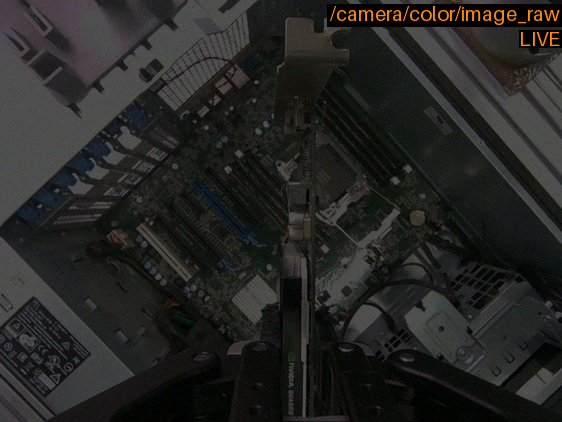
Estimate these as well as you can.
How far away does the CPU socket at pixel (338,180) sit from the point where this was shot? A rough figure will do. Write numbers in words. Forty-two centimetres.
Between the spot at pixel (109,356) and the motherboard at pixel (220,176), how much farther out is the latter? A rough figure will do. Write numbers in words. Fourteen centimetres.
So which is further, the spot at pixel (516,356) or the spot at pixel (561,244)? The spot at pixel (516,356).
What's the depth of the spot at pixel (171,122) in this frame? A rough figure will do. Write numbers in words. Thirty-six centimetres.
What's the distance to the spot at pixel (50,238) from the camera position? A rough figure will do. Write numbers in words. Thirty-two centimetres.
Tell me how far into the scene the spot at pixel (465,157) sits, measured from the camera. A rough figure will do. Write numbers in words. Thirty centimetres.
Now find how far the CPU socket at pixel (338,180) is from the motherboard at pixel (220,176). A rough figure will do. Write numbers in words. Fourteen centimetres.
